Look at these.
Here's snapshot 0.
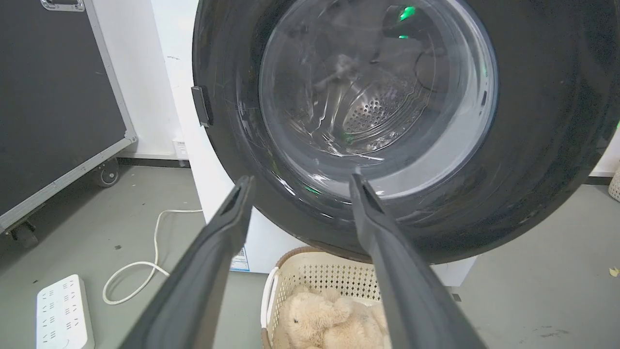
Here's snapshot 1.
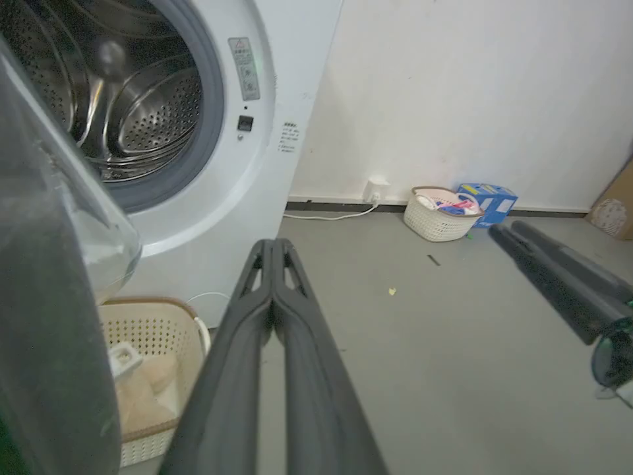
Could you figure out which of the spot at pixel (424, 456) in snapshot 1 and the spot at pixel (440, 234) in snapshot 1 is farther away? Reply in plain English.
Between the spot at pixel (440, 234) in snapshot 1 and the spot at pixel (424, 456) in snapshot 1, the one that lies farther from the camera is the spot at pixel (440, 234) in snapshot 1.

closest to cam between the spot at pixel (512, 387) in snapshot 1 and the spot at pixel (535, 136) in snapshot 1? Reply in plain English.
Looking at the spot at pixel (512, 387) in snapshot 1 and the spot at pixel (535, 136) in snapshot 1, what sits nearer the lens is the spot at pixel (512, 387) in snapshot 1.

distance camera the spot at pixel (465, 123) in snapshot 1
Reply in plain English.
Relative to the camera, the spot at pixel (465, 123) in snapshot 1 sits at a depth of 54.0 in.

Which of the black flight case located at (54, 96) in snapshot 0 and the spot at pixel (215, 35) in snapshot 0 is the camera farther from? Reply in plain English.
Of the black flight case located at (54, 96) in snapshot 0 and the spot at pixel (215, 35) in snapshot 0, the more remote from the camera is the black flight case located at (54, 96) in snapshot 0.

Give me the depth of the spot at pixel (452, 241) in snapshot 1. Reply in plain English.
Relative to the camera, the spot at pixel (452, 241) in snapshot 1 sits at a depth of 57.6 in.

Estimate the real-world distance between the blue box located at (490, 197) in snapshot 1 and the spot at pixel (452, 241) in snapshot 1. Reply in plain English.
The distance from the blue box located at (490, 197) in snapshot 1 to the spot at pixel (452, 241) in snapshot 1 is 11.1 in.

